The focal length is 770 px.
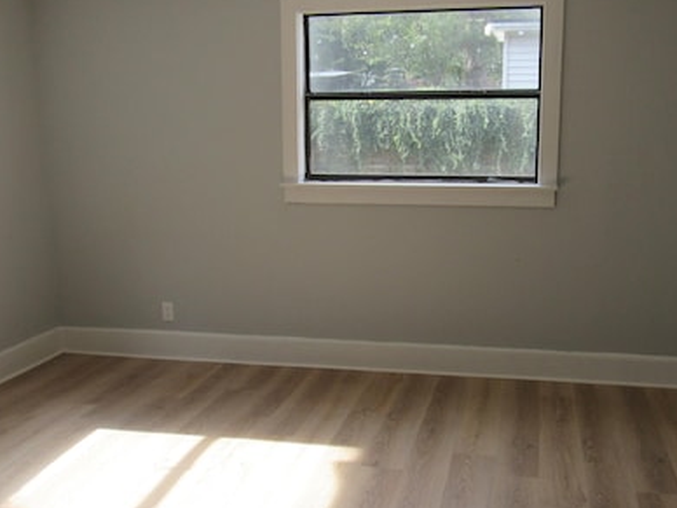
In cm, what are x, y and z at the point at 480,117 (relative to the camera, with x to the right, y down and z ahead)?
(78, -75, 419)

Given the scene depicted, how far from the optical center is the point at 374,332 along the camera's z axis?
14.7 feet

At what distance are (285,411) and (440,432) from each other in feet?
2.71

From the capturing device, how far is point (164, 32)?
447cm

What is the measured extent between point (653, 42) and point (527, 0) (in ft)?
2.20

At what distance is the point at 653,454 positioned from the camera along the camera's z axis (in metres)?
3.32

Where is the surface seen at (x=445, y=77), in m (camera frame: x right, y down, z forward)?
(0.59, -0.97, 4.21)

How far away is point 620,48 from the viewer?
3.89 meters

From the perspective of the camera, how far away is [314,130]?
4442mm

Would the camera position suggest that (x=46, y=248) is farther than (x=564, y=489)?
Yes

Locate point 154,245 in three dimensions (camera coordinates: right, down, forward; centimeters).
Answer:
(-111, -5, 473)

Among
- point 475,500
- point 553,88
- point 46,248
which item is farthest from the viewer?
point 46,248

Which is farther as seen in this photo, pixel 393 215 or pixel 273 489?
pixel 393 215

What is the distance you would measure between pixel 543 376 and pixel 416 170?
1365mm

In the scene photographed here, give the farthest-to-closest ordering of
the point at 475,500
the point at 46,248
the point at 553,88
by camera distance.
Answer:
1. the point at 46,248
2. the point at 553,88
3. the point at 475,500

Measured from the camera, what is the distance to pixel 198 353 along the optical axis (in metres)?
4.78

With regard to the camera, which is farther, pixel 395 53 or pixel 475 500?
pixel 395 53

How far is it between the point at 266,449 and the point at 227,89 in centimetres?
208

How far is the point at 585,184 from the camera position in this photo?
4.05m

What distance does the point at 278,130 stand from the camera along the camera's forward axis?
4.41 metres

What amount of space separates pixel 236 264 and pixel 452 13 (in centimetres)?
189

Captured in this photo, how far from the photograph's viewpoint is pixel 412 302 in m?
4.40

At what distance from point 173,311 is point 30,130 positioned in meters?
1.37
